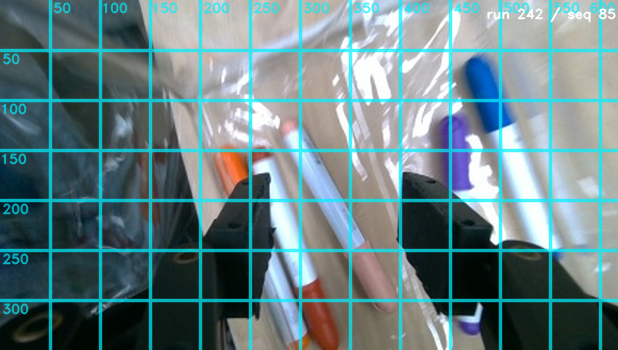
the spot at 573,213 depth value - 204 mm.
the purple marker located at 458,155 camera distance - 192 mm.
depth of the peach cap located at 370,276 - 197 mm.
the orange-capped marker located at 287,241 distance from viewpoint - 192 mm.
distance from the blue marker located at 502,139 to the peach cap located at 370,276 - 116 mm.
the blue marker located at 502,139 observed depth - 191 mm.
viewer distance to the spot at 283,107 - 206 mm.
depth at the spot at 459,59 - 204 mm.
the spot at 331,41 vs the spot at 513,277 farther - The spot at 331,41.
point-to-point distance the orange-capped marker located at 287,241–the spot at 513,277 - 144 mm.
